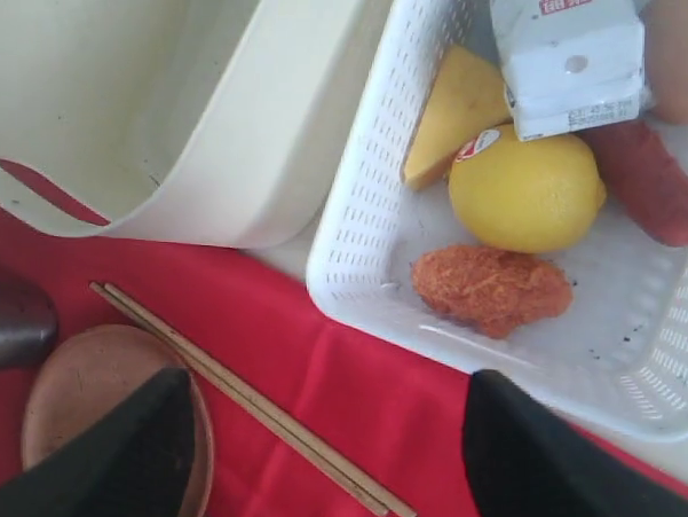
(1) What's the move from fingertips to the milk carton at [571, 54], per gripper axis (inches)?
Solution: About 3.5 inches right, 2.7 inches up and 4.5 inches forward.
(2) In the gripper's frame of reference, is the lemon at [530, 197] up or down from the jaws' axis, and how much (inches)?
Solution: Estimate: 0.5 inches up.
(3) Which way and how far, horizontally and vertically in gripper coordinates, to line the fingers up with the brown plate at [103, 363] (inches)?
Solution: To center the brown plate at [103, 363] on the tool axis, the gripper moves 5.6 inches left and 4.7 inches down.
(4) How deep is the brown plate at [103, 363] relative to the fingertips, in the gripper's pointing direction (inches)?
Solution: Roughly 8.5 inches ahead of the tips.
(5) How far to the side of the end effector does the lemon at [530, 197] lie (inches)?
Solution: 3.3 inches right, roughly.
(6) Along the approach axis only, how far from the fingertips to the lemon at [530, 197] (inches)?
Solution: Roughly 5.0 inches.
